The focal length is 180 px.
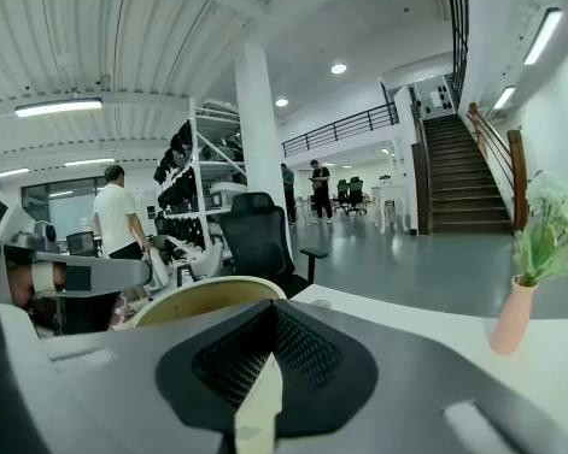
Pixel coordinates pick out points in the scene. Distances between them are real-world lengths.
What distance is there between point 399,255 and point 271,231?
4.918ft

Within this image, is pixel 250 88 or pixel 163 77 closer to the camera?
pixel 250 88

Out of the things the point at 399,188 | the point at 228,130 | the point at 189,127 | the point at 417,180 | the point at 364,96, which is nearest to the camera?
the point at 189,127

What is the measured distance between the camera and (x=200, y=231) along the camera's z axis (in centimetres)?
138.2

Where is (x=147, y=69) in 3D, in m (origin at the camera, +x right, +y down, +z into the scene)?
(-1.684, -1.929, 1.434)

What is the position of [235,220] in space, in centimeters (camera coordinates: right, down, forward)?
(-35.4, -4.2, 131.3)

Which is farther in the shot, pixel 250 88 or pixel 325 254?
pixel 250 88

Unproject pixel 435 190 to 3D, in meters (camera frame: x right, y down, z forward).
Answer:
(2.468, -0.539, 2.452)

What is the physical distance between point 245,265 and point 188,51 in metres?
2.414

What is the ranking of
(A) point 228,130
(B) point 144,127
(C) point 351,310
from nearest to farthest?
(C) point 351,310, (A) point 228,130, (B) point 144,127

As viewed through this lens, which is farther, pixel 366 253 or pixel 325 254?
pixel 366 253

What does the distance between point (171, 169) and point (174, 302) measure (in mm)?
2508

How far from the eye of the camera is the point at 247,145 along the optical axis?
1.472 m

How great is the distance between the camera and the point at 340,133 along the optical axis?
5.764 m

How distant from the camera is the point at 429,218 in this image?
217.6 cm

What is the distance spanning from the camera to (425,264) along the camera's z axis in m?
1.548

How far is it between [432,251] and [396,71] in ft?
18.892

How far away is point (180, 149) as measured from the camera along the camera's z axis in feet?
4.708

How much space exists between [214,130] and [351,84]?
6.151 meters

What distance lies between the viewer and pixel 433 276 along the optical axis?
1.324 m

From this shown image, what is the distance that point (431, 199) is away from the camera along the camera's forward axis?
7.727 feet

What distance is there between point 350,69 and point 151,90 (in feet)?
18.358

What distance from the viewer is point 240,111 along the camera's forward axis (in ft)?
4.749
